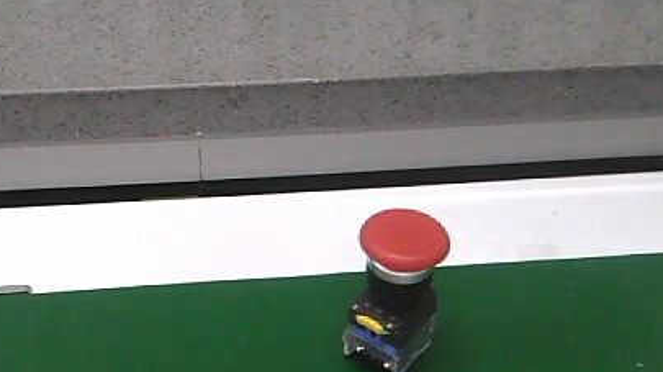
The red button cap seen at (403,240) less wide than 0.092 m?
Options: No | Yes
Yes
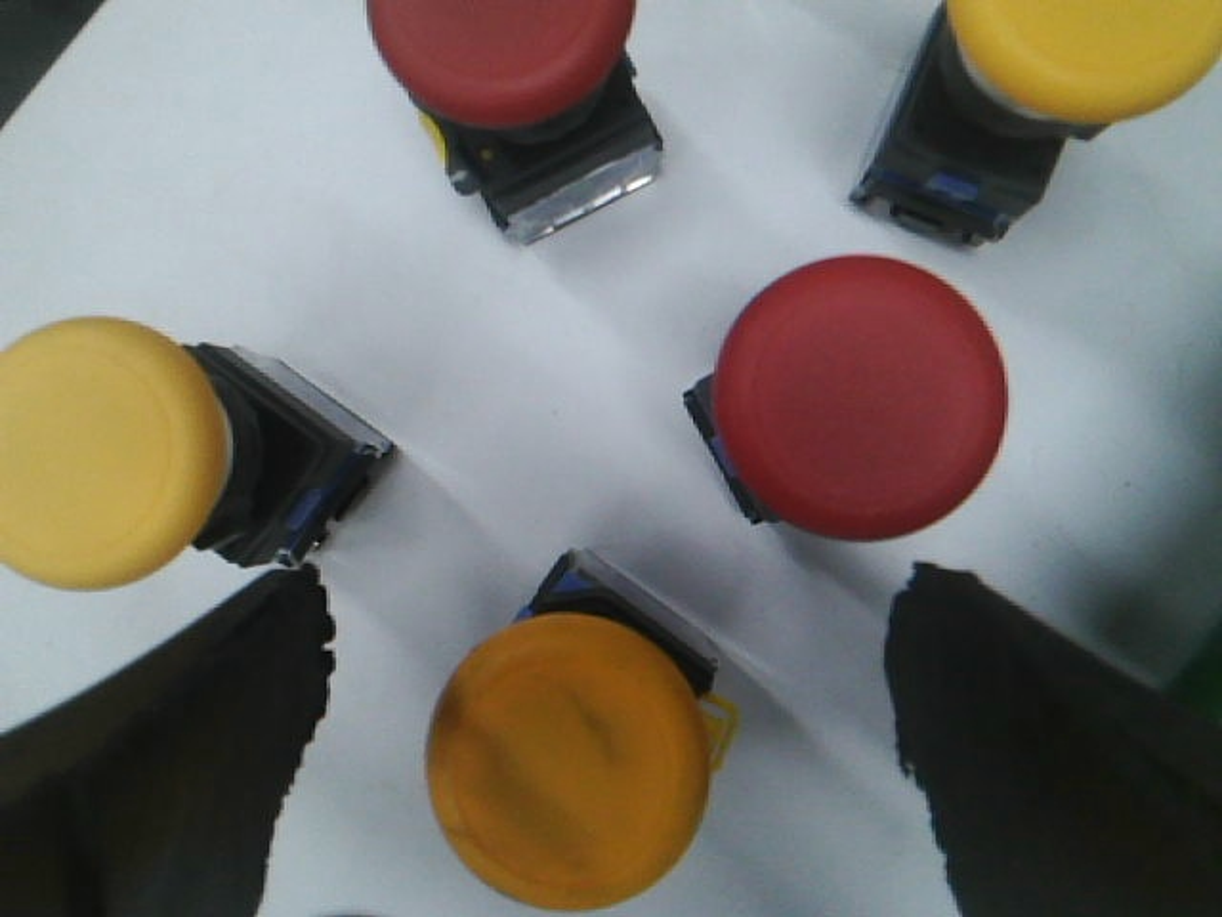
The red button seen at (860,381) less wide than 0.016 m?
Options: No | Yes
No
